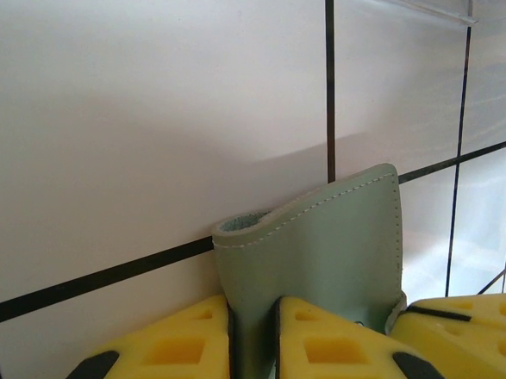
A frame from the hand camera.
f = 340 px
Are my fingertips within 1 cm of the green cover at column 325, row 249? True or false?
false
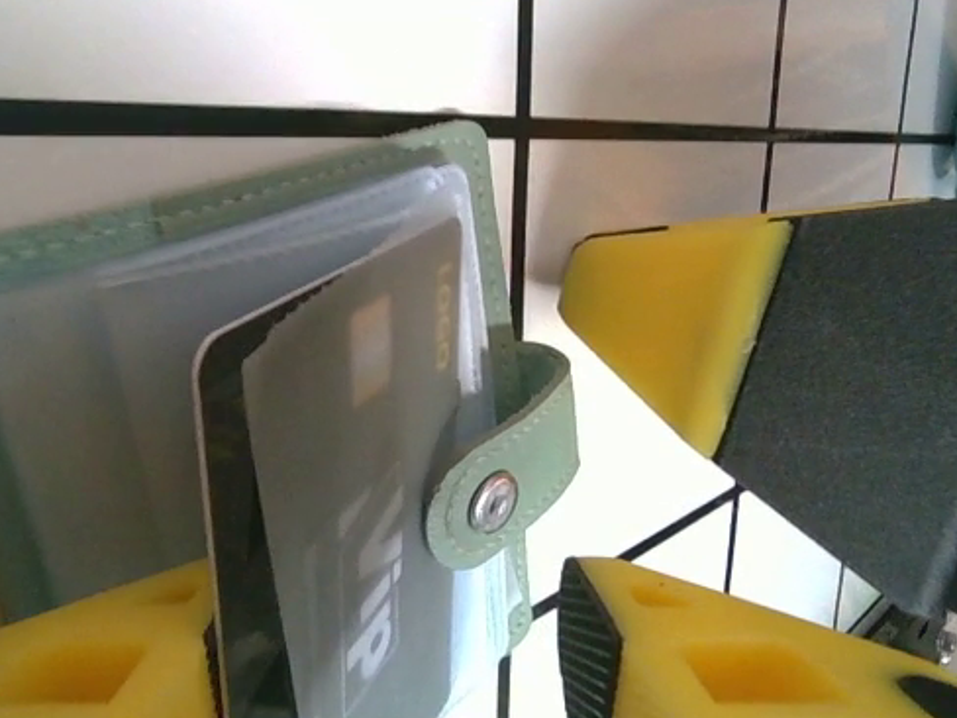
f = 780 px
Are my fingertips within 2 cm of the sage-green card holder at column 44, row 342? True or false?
false
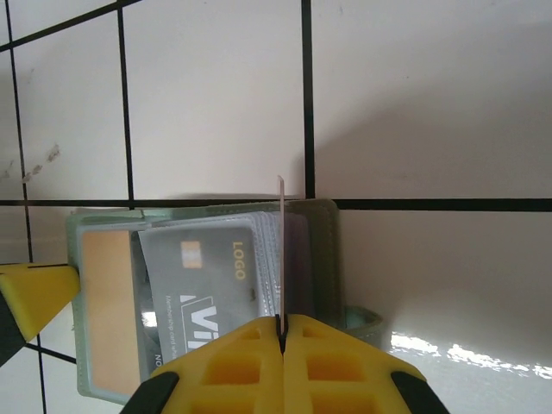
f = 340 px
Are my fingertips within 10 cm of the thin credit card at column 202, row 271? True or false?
true
